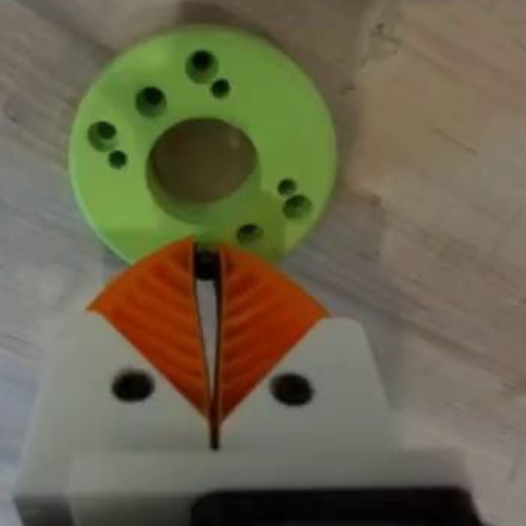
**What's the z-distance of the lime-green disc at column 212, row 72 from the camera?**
0.171 meters

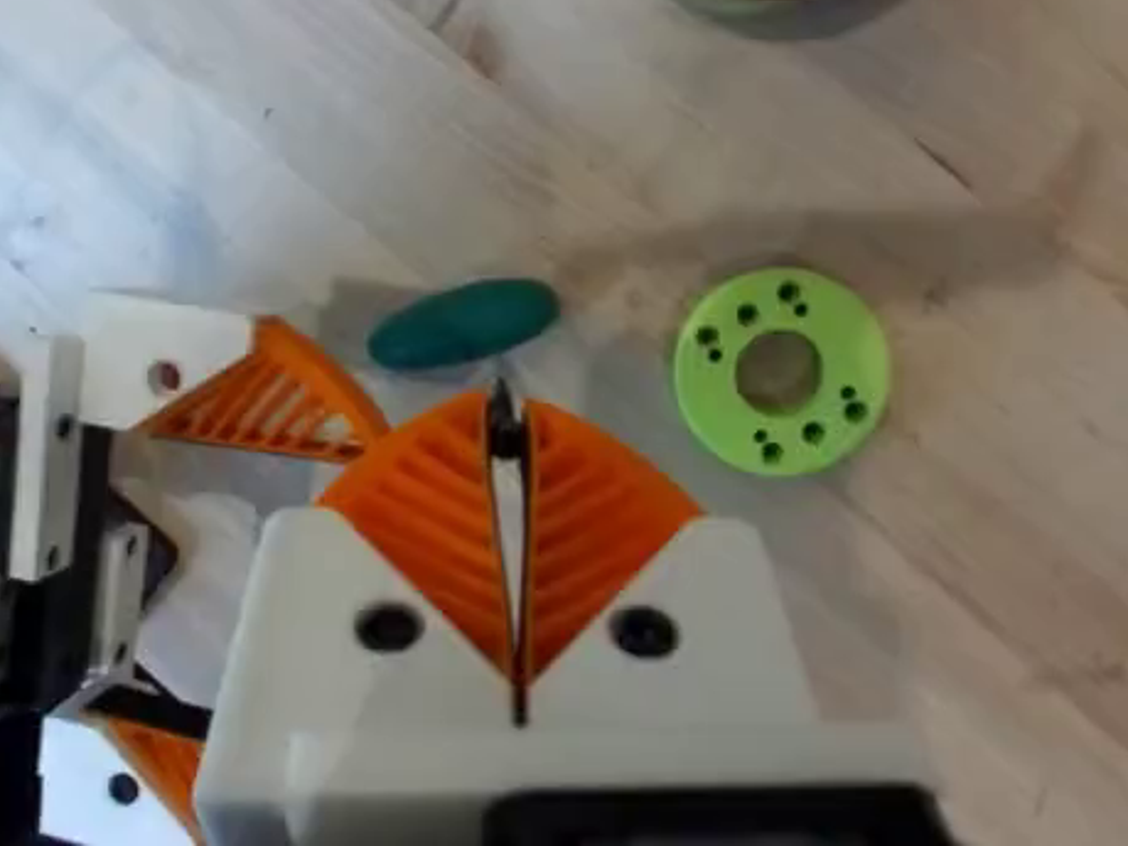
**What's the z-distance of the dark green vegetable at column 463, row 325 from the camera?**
0.397 meters

